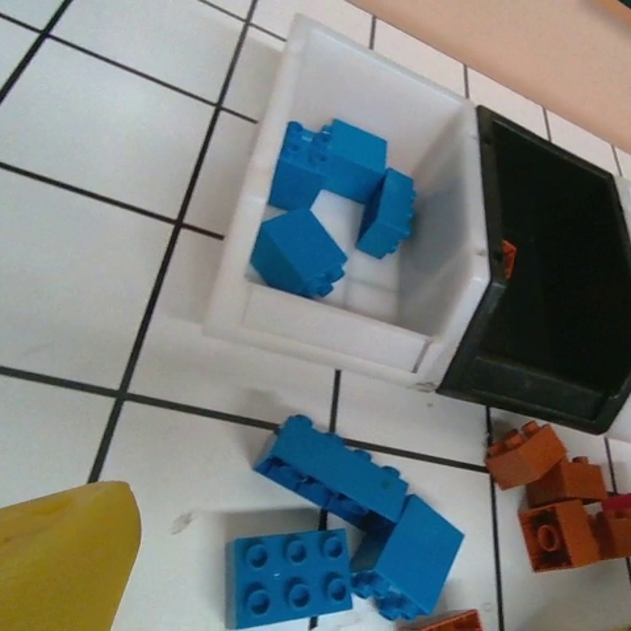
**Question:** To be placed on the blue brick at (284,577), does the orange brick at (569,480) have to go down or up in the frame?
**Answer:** down

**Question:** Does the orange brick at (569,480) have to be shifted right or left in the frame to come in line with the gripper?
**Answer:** left

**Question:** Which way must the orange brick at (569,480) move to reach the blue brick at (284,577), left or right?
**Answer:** left

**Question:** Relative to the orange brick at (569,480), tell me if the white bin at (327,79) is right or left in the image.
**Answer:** left

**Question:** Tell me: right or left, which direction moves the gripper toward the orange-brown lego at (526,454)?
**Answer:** right

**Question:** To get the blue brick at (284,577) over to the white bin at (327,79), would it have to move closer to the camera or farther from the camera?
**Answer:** farther

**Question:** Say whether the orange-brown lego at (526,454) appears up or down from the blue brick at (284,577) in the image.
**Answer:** up

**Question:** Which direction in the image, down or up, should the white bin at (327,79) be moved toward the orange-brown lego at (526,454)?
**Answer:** down

